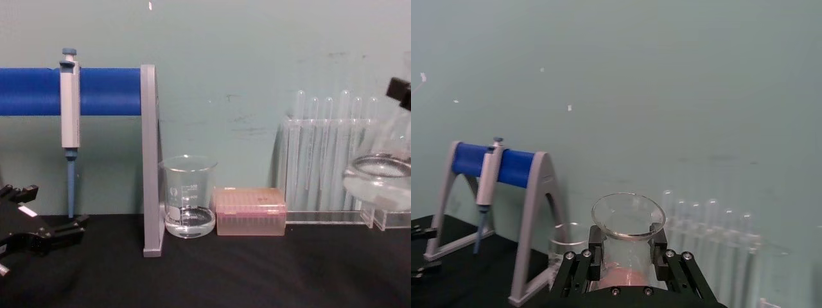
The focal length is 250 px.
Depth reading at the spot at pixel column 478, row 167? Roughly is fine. 545 millimetres
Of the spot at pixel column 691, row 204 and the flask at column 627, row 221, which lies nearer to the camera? The flask at column 627, row 221
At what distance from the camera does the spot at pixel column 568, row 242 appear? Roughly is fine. 526 millimetres
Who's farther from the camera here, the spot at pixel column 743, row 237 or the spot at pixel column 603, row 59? The spot at pixel column 603, row 59
